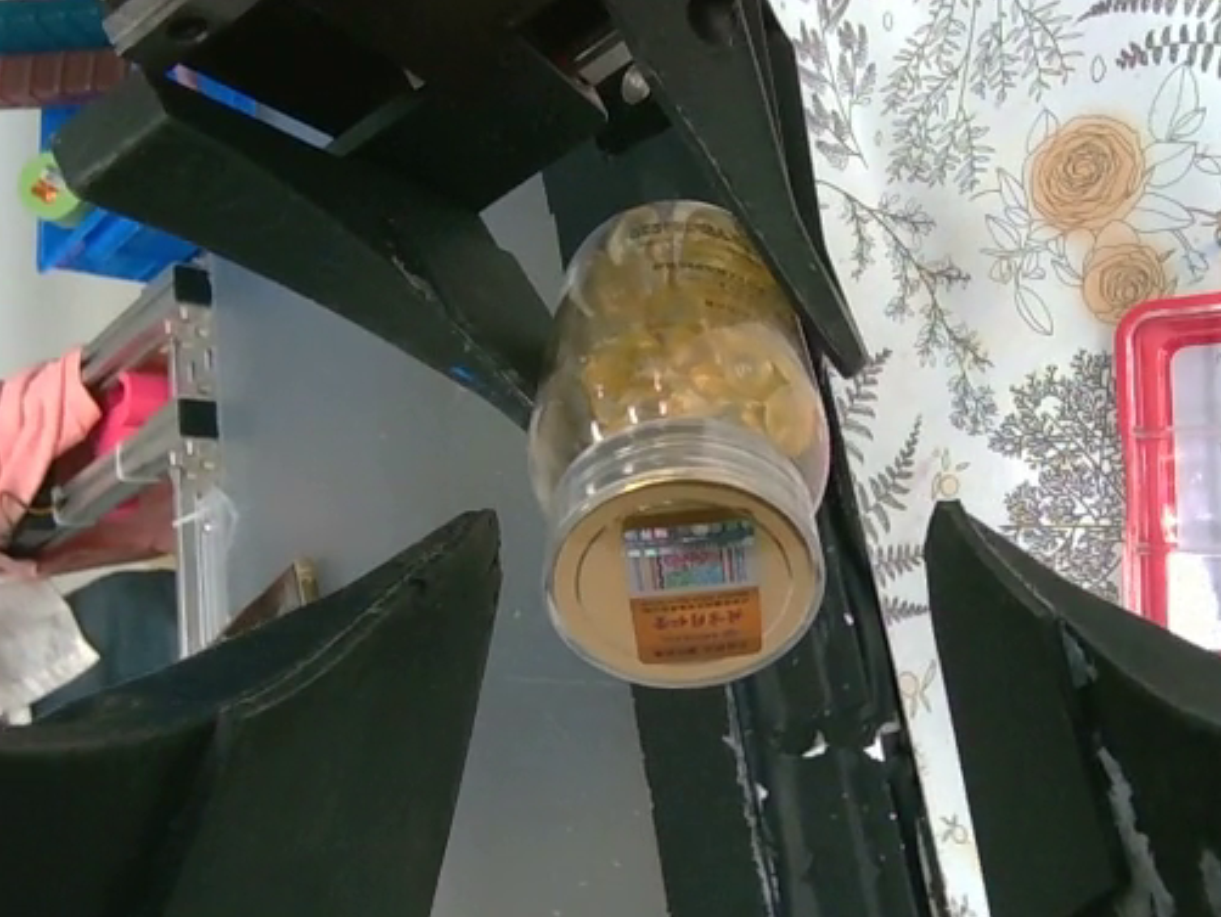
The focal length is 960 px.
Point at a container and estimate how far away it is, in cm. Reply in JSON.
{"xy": [677, 434], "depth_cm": 13.2}
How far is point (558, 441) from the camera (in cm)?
15.1
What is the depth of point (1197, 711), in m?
0.072
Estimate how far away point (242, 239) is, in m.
0.154
